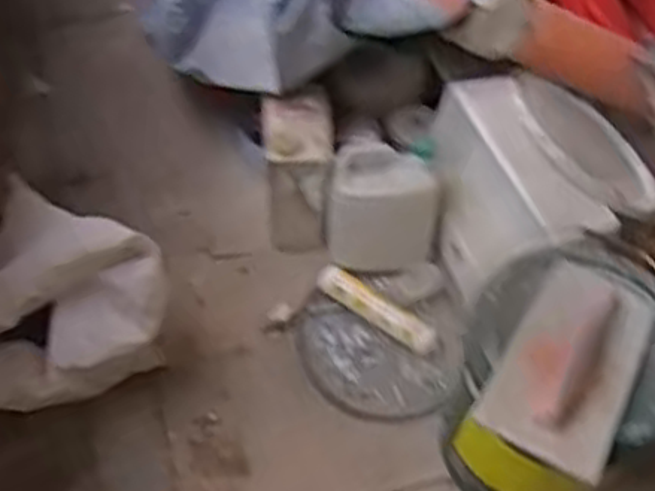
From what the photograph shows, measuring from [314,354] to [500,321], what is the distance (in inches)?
16.52

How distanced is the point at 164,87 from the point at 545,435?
43.09 inches

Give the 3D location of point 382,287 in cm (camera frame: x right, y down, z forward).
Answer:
(9.3, 7.1, 163.3)

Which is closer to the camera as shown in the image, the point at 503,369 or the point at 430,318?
the point at 503,369

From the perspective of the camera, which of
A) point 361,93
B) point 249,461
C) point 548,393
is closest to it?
point 548,393

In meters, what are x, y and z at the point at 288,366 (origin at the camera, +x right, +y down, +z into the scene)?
(-0.064, 0.200, 1.582)

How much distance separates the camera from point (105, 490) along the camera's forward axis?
144.7 cm

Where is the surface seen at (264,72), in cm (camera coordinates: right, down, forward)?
(-10.0, -27.4, 153.0)

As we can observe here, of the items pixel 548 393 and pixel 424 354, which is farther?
pixel 424 354

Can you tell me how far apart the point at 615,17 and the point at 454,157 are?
0.43 m

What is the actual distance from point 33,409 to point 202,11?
2.294ft

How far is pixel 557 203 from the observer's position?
1535 mm

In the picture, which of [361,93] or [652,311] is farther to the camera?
[361,93]

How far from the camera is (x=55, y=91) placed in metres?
1.87

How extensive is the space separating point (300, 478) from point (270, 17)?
2.308 feet

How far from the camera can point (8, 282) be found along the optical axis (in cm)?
139.1

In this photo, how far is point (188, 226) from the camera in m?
1.71

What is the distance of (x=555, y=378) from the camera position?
3.783 feet

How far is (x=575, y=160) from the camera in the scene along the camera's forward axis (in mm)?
1504

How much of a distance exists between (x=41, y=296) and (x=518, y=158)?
2.532 ft

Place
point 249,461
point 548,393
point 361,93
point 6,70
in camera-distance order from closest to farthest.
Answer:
point 548,393 < point 249,461 < point 361,93 < point 6,70

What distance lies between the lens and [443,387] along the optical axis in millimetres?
1547

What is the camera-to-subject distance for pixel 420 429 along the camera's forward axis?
1.52m
